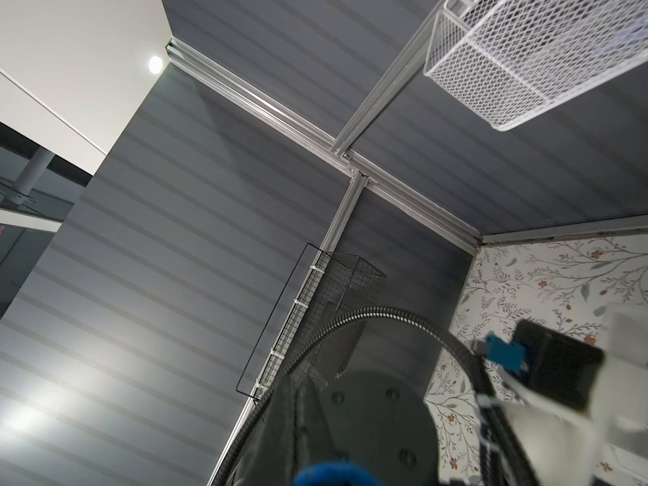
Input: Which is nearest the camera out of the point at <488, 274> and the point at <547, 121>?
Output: the point at <547, 121>
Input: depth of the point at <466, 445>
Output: approximately 56.7 cm
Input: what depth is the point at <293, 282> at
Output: approximately 68.7 cm
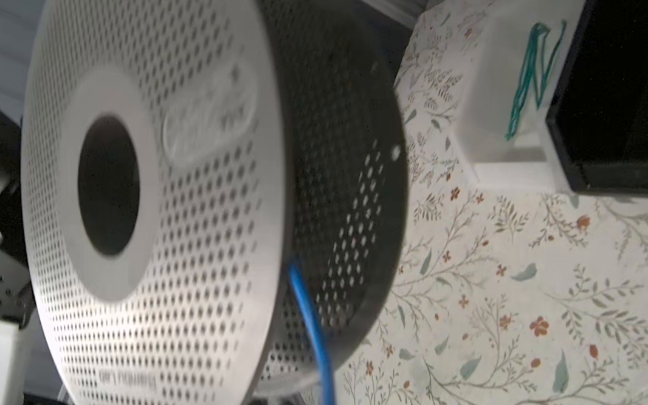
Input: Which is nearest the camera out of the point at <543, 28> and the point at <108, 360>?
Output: the point at <108, 360>
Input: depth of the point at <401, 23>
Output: approximately 87.3 cm
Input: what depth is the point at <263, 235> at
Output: approximately 10.1 cm
